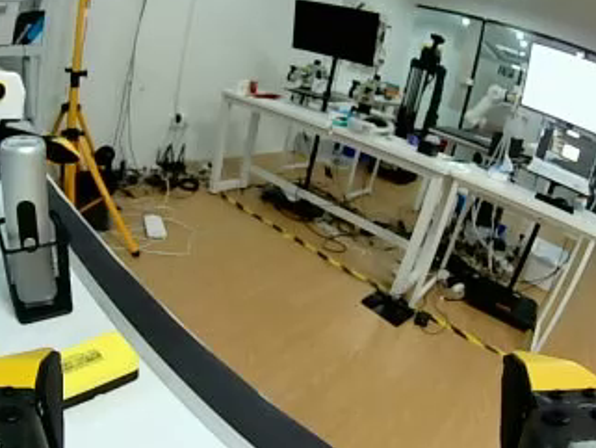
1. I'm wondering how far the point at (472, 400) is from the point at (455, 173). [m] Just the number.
1.00
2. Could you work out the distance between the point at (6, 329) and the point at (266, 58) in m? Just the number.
3.48
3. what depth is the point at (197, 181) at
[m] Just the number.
2.81
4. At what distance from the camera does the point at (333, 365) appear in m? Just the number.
1.49
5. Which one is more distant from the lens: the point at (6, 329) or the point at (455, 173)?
point at (455, 173)
